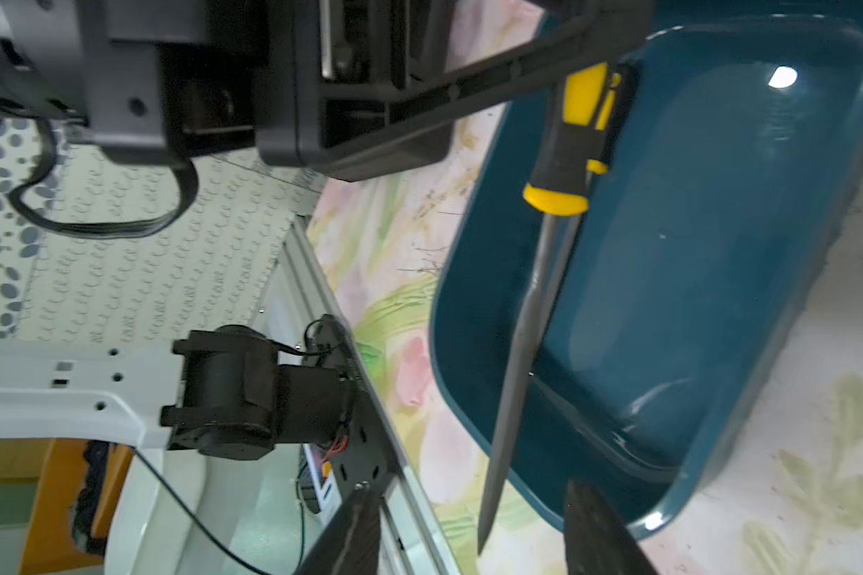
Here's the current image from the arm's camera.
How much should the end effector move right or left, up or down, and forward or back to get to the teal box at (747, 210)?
13.0 centimeters right, 0.3 centimeters up, 14.2 centimeters forward.
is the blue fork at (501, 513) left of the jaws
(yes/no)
Blue fork not visible.
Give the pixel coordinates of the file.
(556, 152)
